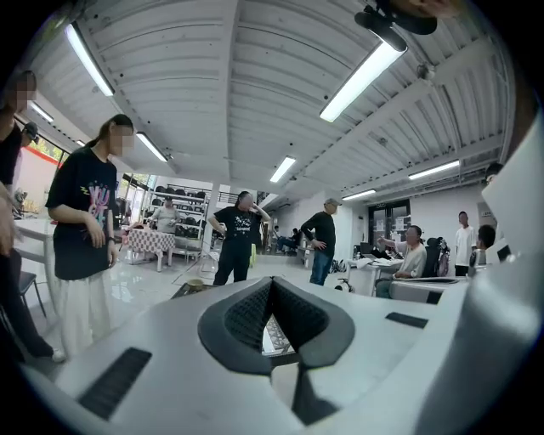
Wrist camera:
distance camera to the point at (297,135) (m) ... 2.11
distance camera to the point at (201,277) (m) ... 2.29
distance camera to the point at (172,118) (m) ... 1.67
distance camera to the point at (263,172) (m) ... 3.82
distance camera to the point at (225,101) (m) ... 1.30
